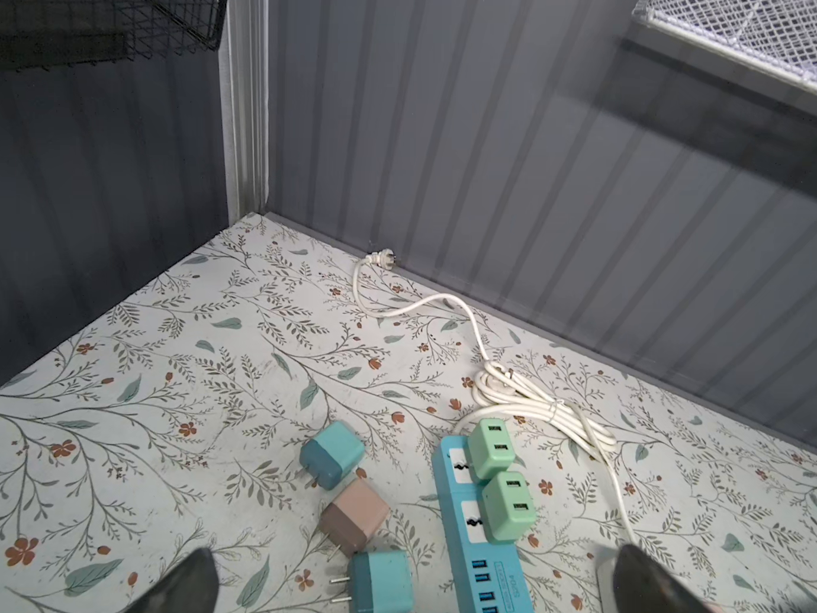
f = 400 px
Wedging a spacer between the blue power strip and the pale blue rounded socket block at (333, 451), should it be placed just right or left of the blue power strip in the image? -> Left
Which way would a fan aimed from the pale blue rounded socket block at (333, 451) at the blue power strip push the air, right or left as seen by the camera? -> Right
